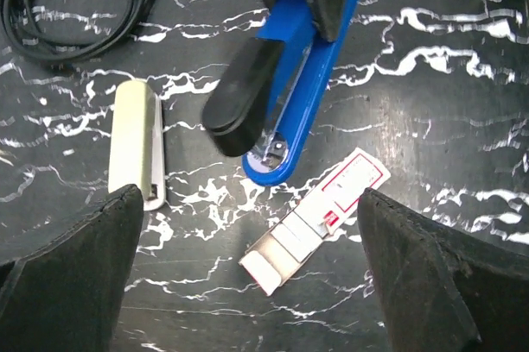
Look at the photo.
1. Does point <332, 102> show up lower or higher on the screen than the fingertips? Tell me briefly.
Point <332, 102> is higher in the image.
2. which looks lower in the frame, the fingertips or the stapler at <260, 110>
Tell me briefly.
In the frame, the fingertips appear lower than the stapler at <260, 110>.
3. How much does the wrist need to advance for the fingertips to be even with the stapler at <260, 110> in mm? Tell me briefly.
60 millimeters forward.
